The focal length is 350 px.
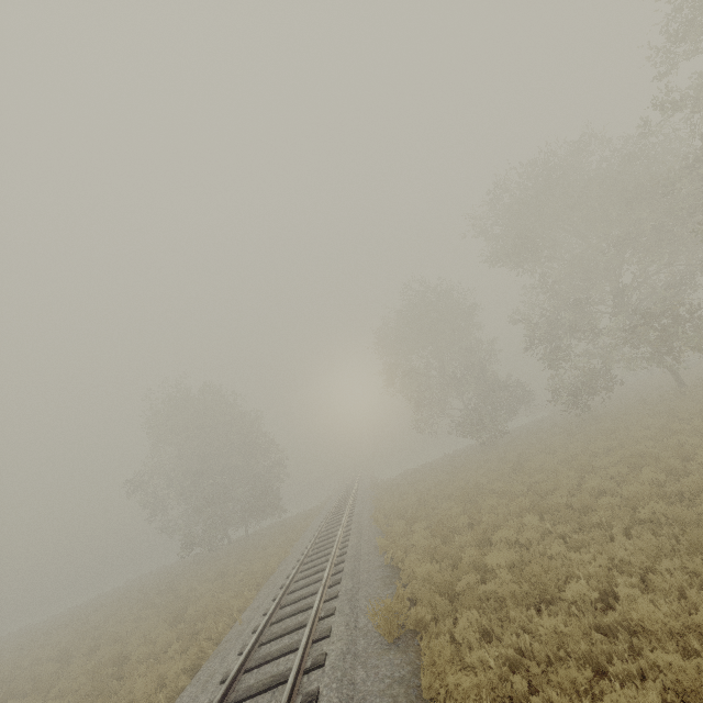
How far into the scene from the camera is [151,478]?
34000mm

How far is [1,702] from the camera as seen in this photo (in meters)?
13.5

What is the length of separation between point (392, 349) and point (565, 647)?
3304 centimetres

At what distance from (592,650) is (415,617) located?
133 inches

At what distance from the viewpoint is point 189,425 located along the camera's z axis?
1299 inches

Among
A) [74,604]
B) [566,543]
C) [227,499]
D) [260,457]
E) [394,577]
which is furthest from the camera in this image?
[74,604]

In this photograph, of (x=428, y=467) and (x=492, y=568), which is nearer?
(x=492, y=568)

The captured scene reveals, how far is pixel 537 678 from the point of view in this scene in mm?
5062

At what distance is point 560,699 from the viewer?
4398 millimetres

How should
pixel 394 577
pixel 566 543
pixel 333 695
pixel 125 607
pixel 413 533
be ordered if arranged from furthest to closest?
1. pixel 125 607
2. pixel 413 533
3. pixel 394 577
4. pixel 566 543
5. pixel 333 695

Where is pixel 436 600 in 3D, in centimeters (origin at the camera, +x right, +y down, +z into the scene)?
(185, 539, 762)

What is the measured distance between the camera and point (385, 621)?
6.94 meters

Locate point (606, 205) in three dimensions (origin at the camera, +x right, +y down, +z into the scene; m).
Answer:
(15.03, -8.57, 20.69)

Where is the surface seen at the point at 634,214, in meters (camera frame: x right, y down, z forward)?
(16.02, -7.74, 19.91)

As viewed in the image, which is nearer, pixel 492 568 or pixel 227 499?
pixel 492 568

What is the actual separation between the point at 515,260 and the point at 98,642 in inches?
1340

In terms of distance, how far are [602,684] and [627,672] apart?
63cm

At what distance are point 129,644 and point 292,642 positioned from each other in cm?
1218

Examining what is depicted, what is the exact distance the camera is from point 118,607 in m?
24.1

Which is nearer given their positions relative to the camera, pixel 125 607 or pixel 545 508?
pixel 545 508

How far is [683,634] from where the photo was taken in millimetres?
5008

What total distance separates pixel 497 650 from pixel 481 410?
2804 cm
